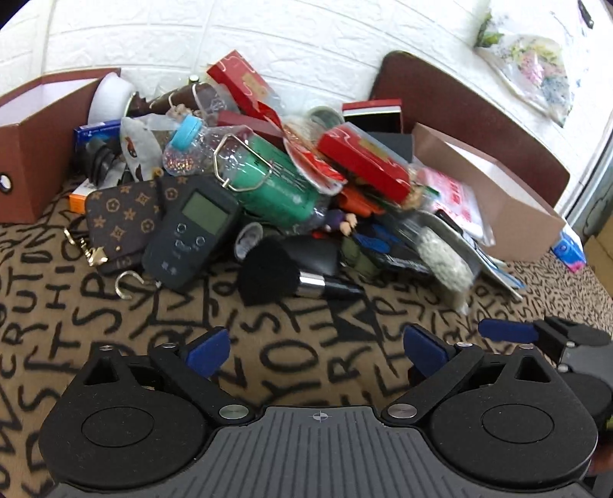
Query: Depth of the cloth located at column 314, row 325 from the viewer in centimeters?
Result: 21.7 cm
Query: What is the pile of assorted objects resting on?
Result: a tan and black cloth
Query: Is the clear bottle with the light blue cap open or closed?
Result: The bottle is closed, with its cap on.
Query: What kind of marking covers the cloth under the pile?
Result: It is covered in black printed letters on a tan background.
